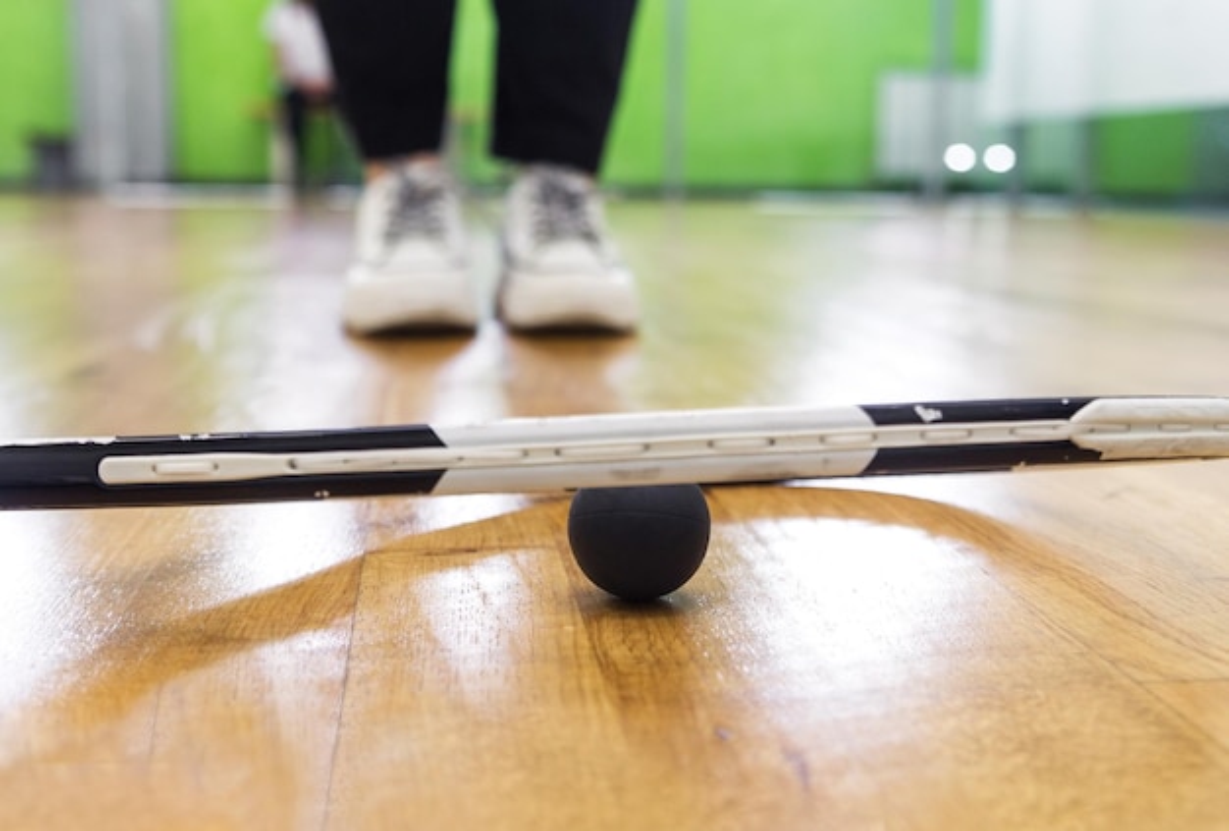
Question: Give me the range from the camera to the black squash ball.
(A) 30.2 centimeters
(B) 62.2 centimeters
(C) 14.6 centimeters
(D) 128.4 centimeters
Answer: B

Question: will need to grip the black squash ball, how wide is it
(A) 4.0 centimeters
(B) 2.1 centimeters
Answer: A

